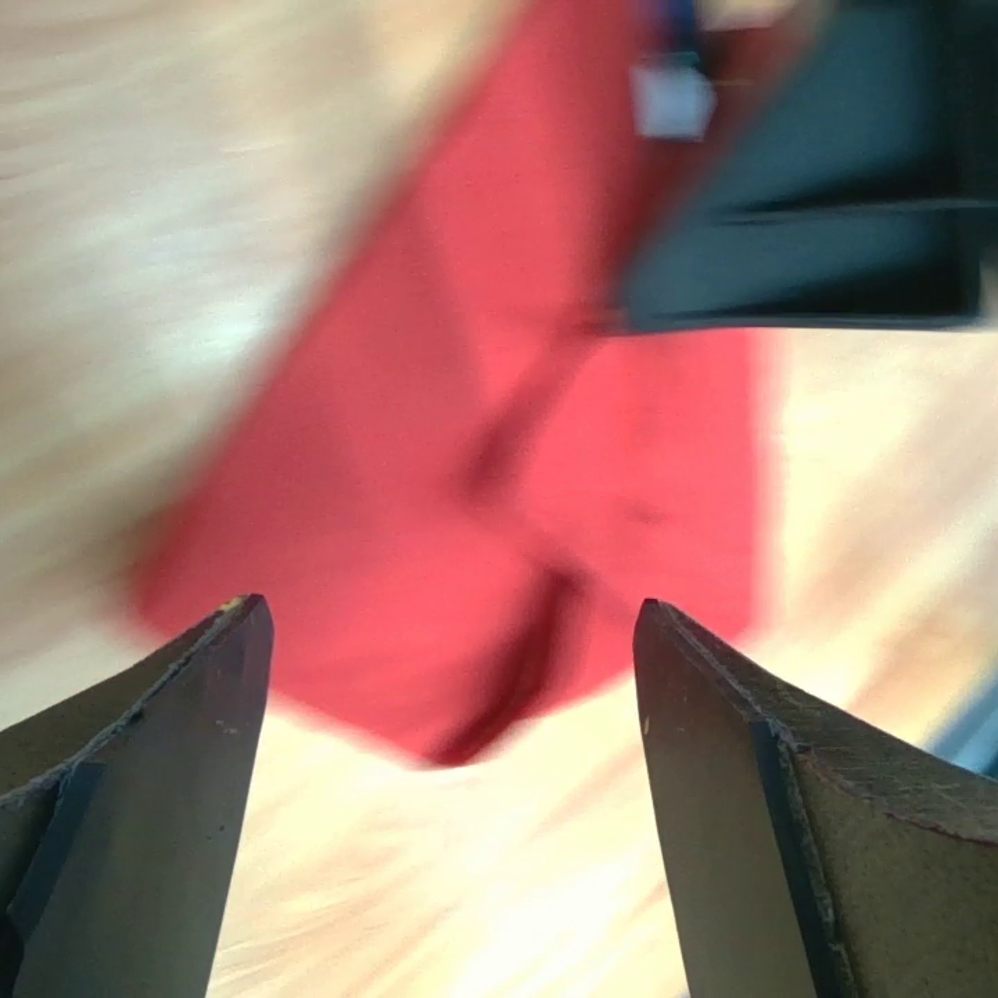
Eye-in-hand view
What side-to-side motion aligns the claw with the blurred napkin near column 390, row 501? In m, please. 0.014 to the left
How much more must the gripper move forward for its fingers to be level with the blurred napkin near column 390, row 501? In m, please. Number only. 0.043
